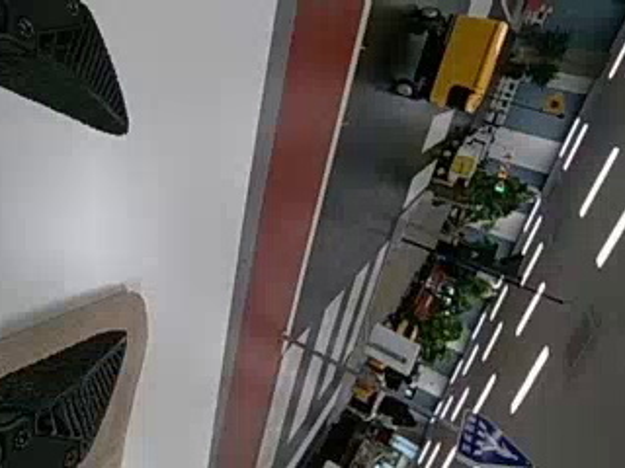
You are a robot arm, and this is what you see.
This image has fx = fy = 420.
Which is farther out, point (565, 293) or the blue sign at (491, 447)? point (565, 293)
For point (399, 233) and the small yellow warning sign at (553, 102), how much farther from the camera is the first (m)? ~3.70 meters
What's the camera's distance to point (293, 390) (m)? ~4.84 meters
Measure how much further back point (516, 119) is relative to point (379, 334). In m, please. ~6.03 meters
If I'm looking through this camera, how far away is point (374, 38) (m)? ~3.05 meters
